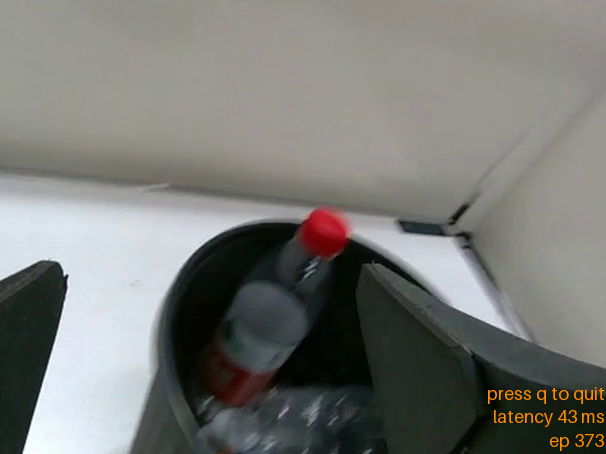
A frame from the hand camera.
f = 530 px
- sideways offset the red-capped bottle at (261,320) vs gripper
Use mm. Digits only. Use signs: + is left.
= -31
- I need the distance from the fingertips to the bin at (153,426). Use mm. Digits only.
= 228
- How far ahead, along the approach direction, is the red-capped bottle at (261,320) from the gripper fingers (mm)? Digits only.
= 110
